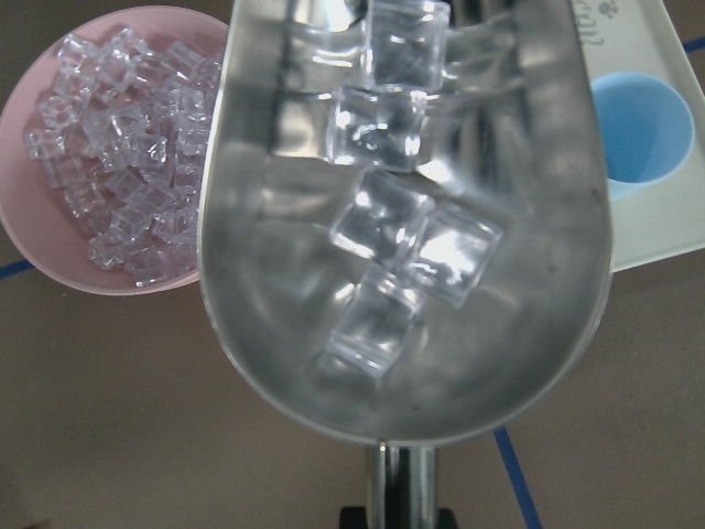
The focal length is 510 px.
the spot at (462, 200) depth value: 16.4 centimeters
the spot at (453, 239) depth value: 15.6 centimeters
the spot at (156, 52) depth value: 37.3 centimeters
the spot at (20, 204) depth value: 35.1 centimeters
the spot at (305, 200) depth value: 16.2 centimeters
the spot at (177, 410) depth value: 39.2 centimeters
